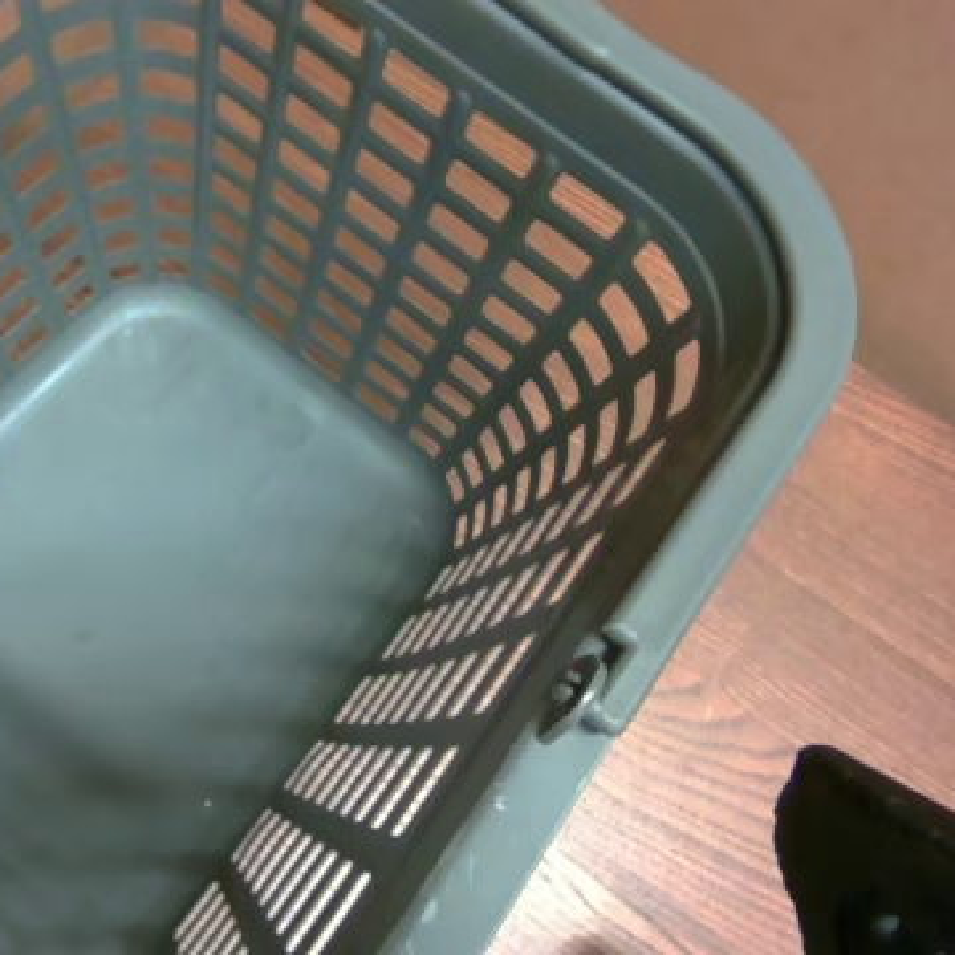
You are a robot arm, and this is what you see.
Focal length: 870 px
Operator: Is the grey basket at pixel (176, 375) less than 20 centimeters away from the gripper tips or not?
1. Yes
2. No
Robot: 2
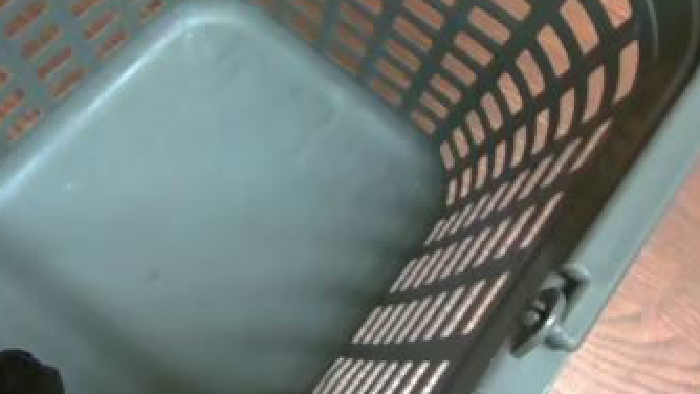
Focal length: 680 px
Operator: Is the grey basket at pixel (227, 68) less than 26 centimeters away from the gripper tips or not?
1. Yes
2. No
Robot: 2
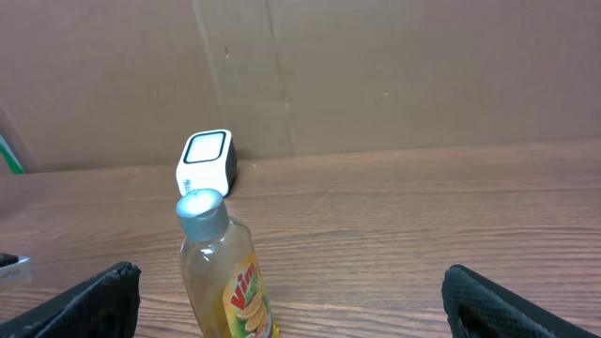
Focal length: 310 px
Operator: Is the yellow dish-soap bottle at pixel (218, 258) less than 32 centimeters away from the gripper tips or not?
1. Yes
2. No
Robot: 1
